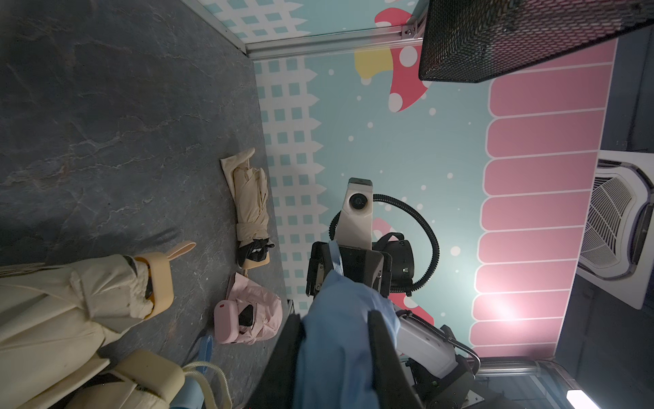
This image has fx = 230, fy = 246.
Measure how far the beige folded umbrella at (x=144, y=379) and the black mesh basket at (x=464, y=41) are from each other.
Approximately 0.377 m

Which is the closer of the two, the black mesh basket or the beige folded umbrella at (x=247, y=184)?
The black mesh basket

